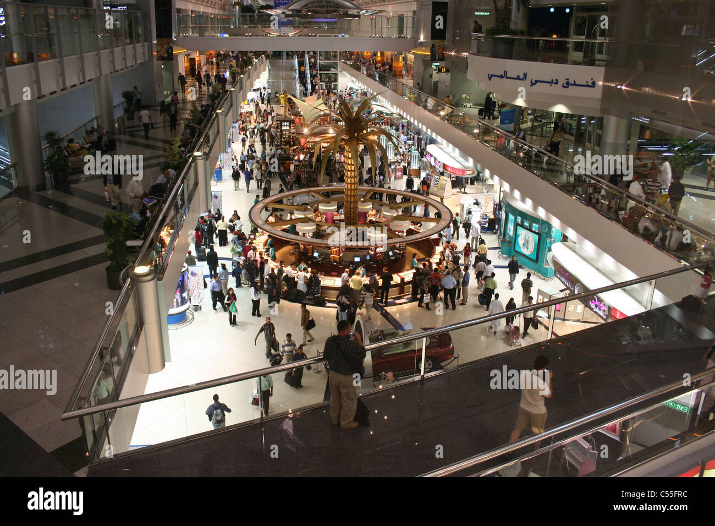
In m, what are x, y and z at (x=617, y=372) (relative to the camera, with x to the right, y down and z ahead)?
(2.91, 1.22, 6.64)

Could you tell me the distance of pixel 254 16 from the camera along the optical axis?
39.3 metres

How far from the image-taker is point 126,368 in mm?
7465

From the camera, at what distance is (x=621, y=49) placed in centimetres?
1498

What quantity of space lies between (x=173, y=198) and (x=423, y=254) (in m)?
10.7

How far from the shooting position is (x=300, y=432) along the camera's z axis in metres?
5.66

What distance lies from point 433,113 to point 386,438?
19759mm

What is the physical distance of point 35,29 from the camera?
12781mm

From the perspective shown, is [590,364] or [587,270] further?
[587,270]

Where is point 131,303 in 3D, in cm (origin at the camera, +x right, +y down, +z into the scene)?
(-311, 56, 816)

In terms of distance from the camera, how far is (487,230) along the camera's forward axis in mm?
23609

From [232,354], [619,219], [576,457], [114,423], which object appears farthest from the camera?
[232,354]

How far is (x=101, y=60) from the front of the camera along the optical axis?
18531 mm

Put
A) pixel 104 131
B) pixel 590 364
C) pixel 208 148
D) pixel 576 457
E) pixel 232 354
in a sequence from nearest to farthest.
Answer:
pixel 576 457 < pixel 590 364 < pixel 232 354 < pixel 208 148 < pixel 104 131

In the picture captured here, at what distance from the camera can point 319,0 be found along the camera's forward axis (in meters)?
38.8

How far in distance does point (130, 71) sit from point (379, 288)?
20879 mm

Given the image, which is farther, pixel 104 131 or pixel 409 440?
pixel 104 131

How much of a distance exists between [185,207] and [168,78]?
21319 mm

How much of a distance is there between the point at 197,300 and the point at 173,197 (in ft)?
15.9

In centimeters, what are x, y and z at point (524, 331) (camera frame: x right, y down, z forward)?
(204, 84, 725)

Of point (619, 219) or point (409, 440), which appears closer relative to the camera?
point (409, 440)

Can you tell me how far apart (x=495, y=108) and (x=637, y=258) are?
18.3 metres

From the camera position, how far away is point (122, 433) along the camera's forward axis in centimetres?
572
